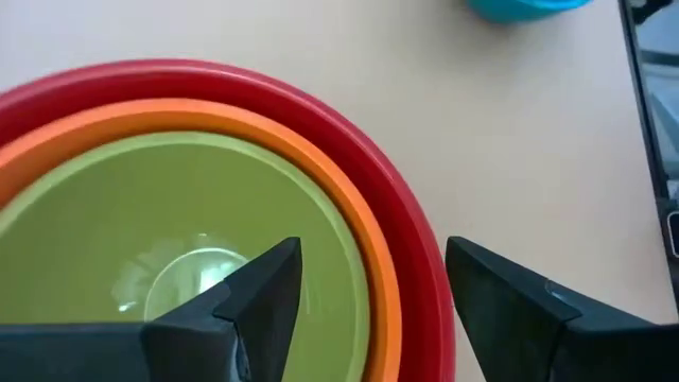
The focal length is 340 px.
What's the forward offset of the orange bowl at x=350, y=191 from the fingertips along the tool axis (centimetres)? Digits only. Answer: 7.1
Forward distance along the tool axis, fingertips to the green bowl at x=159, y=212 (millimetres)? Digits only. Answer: 86
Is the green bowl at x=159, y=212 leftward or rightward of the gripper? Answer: left
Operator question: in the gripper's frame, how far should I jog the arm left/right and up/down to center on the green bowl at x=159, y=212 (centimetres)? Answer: left by 11.7, down by 2.3
